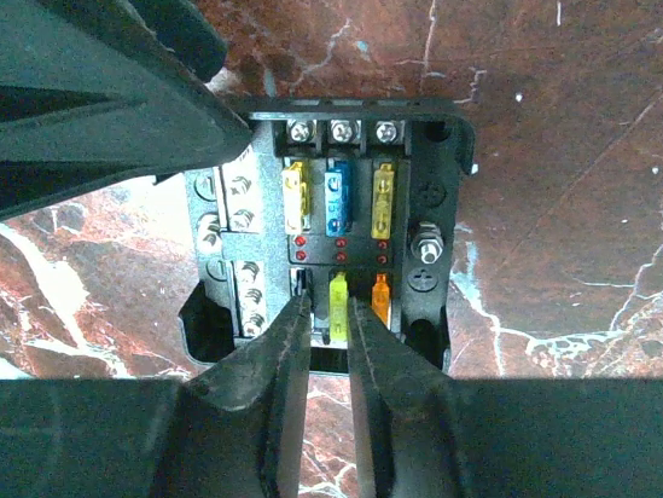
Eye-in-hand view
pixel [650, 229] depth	15.3 cm
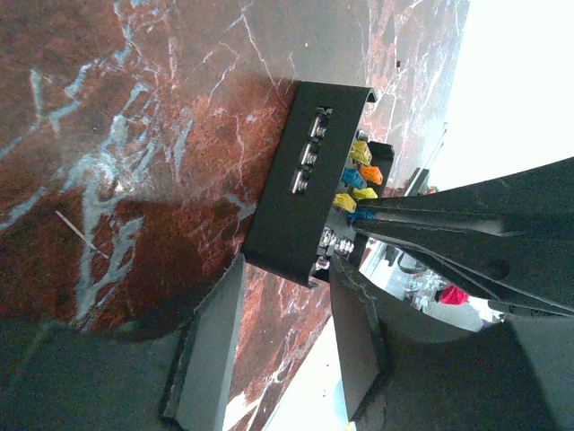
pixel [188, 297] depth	9.6 cm
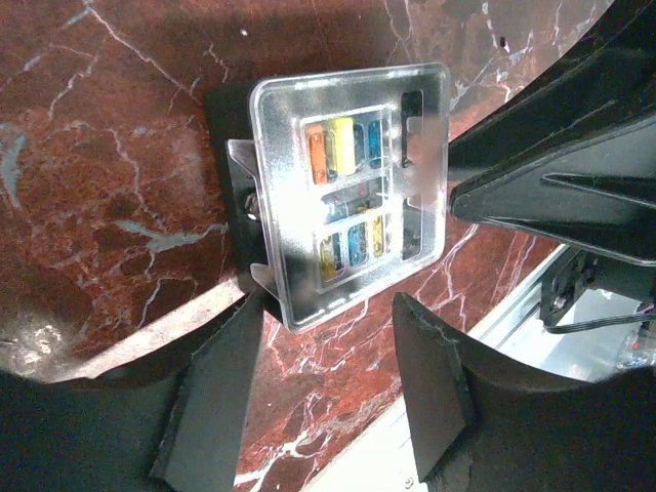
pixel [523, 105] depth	16.0 cm
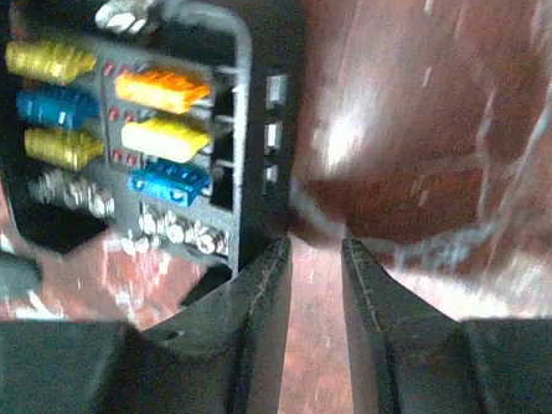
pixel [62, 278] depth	23.7 cm
